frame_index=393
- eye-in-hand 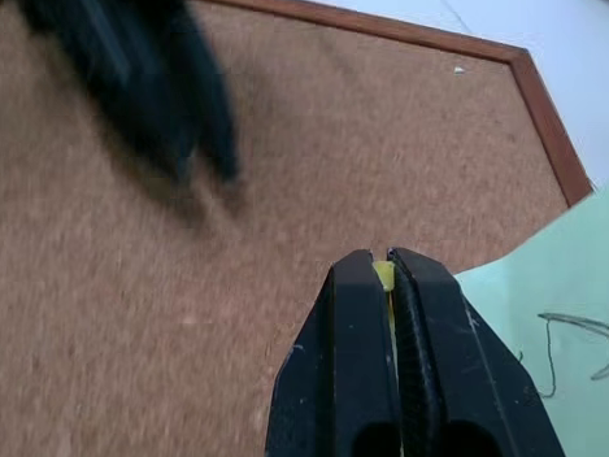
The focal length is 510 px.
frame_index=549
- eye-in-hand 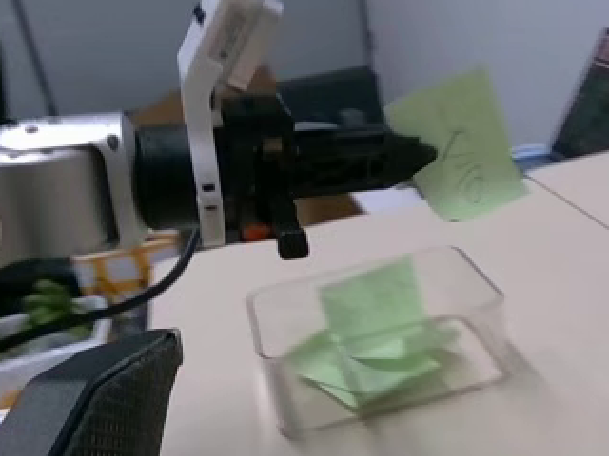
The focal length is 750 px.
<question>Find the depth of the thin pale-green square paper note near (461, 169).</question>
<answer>36.6cm from the camera.</answer>
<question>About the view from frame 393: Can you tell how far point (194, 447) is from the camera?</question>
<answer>Roughly 14.1cm from the viewpoint.</answer>
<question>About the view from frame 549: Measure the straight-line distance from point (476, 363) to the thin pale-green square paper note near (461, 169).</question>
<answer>The distance is about 15.7cm.</answer>
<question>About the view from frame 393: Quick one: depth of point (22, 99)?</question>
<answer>Roughly 19.7cm from the viewpoint.</answer>
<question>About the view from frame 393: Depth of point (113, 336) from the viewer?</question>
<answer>Looks like 15.3cm.</answer>
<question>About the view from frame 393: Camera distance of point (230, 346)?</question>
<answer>It's roughly 15.9cm from the lens.</answer>
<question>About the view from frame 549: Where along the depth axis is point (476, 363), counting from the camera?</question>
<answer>The depth is 46.8cm.</answer>
